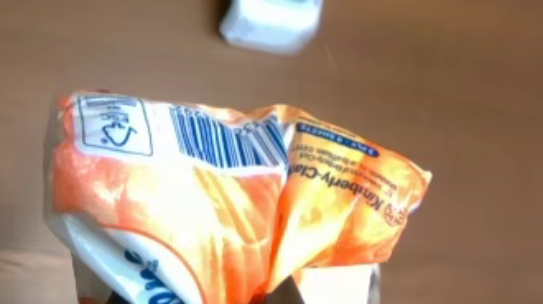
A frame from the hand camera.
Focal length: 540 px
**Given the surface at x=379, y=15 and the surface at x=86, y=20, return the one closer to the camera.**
I'd say the surface at x=86, y=20.

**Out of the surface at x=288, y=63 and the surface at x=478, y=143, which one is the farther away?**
Farther: the surface at x=478, y=143

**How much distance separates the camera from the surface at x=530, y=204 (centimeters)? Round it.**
Close to 74 cm.

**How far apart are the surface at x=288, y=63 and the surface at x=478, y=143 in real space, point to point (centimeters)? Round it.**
I'd say 27 cm.

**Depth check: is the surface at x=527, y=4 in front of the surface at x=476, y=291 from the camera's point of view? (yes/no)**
no

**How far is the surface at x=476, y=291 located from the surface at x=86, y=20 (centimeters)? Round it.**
I'd say 53 cm.

